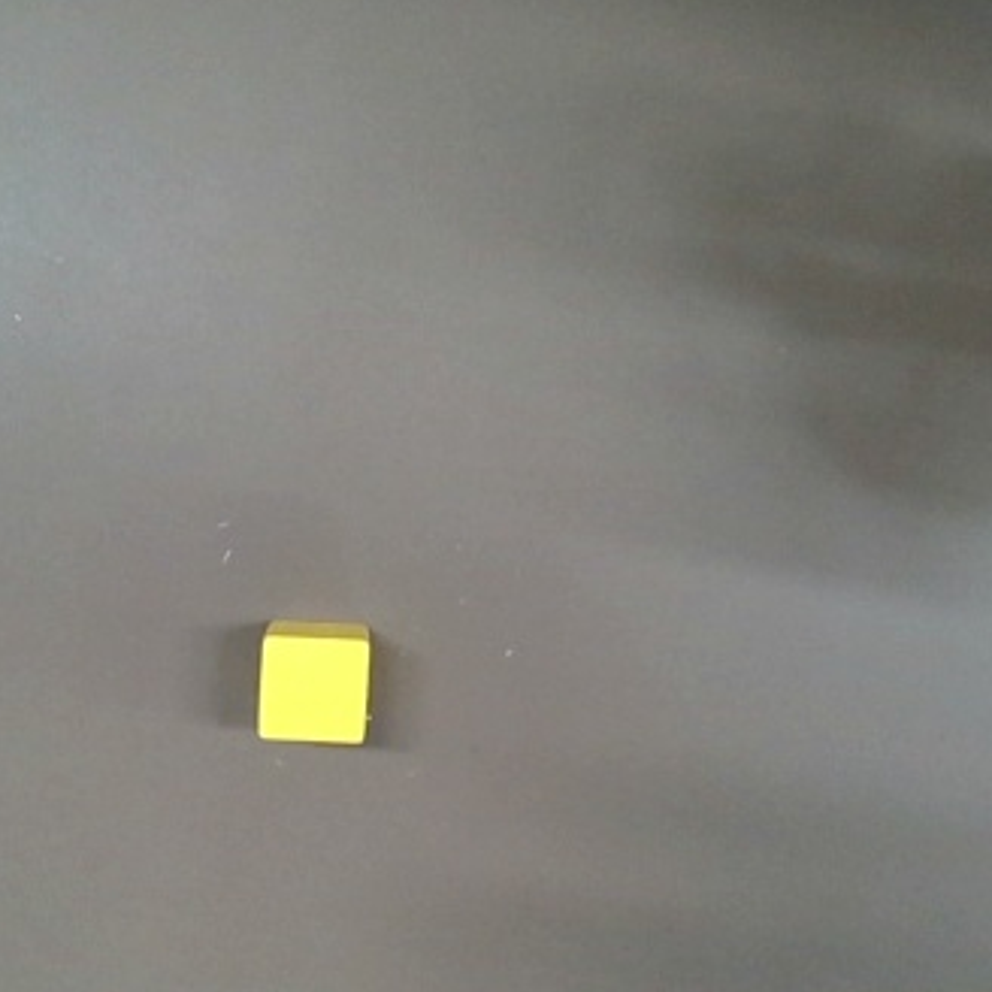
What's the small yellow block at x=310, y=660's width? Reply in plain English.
The width of the small yellow block at x=310, y=660 is 4.9 cm.
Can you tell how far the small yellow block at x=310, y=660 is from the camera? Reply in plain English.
Relative to the camera, the small yellow block at x=310, y=660 sits at a depth of 54.8 cm.
